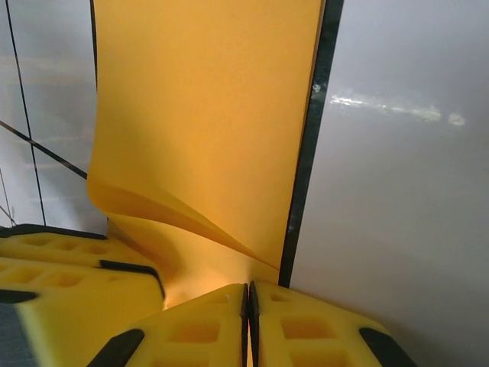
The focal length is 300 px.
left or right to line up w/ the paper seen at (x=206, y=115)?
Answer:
Left.
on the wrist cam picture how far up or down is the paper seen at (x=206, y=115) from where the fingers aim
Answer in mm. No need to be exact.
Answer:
Up: 51 mm.
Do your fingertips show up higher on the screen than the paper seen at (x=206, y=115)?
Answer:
No.
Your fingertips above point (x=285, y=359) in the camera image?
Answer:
Yes.
